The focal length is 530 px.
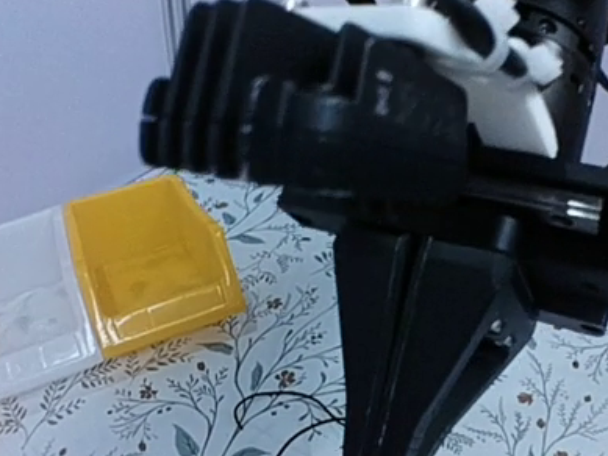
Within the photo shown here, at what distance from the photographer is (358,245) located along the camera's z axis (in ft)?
0.442

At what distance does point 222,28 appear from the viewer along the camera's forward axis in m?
0.068

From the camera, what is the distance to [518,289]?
0.416 ft

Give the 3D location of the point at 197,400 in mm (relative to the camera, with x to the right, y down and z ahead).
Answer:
(-80, 125, 372)

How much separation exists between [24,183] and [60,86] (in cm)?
12.6

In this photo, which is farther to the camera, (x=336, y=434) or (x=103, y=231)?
(x=103, y=231)

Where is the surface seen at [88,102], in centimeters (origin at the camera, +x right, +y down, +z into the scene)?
(-28.6, -16.6, 65.4)

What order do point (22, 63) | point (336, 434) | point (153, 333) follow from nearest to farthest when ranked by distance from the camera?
point (336, 434) → point (153, 333) → point (22, 63)

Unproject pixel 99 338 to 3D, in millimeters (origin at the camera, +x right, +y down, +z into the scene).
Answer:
(-154, 80, 374)

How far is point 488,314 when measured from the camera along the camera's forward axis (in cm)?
11.8

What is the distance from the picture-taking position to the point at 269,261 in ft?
1.712

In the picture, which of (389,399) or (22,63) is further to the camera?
(22,63)

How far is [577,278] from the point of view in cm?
13.0

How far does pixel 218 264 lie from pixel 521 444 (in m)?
0.267

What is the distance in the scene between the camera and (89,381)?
0.391 meters

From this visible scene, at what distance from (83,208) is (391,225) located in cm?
42.6

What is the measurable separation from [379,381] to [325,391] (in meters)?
0.255

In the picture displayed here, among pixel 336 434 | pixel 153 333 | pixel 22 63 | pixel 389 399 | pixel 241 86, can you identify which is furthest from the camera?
pixel 22 63

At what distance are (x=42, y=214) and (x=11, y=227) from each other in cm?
3.4

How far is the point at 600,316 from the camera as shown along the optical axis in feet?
0.450

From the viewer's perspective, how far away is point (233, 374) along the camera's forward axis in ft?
1.289

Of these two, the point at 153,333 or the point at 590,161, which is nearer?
the point at 153,333

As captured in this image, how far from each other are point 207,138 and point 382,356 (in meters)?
0.080
